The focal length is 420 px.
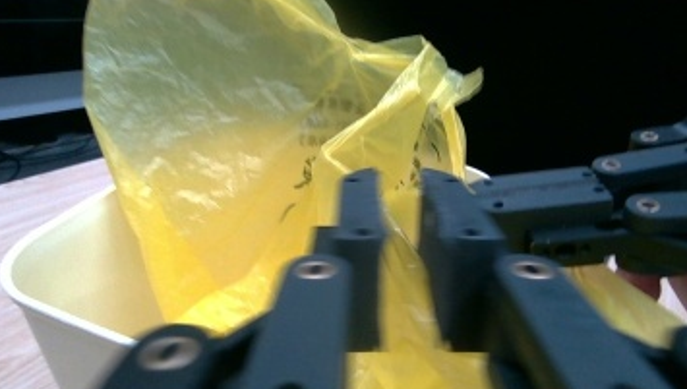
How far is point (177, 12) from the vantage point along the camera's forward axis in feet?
0.58

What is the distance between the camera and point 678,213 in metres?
0.10

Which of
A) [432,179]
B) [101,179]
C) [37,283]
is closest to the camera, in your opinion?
[432,179]

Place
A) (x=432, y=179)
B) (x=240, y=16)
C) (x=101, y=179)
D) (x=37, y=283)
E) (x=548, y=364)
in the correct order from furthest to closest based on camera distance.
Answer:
(x=101, y=179), (x=240, y=16), (x=37, y=283), (x=432, y=179), (x=548, y=364)

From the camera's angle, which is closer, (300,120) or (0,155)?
(300,120)

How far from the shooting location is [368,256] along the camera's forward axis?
80mm

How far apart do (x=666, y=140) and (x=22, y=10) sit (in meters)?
2.07

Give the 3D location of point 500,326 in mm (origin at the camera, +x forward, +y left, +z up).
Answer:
(71, -27, -22)

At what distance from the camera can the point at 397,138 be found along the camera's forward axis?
0.15m

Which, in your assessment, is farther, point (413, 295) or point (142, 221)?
point (142, 221)

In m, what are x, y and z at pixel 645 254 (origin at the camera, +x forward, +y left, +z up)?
(0.106, -0.078, -0.016)

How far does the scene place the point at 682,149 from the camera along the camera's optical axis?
0.408ft

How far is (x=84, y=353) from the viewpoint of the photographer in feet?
0.38

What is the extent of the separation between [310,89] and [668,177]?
133 mm

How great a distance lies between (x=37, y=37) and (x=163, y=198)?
1.95 meters

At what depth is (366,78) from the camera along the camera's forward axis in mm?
175

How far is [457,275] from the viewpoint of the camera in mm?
79

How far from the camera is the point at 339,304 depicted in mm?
63

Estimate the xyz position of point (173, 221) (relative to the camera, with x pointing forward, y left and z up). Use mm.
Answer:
(186, 74, -12)

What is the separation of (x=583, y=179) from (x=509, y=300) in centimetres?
7.5

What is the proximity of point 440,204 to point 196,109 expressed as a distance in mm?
134

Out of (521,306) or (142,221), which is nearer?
(521,306)

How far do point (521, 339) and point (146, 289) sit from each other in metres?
0.18
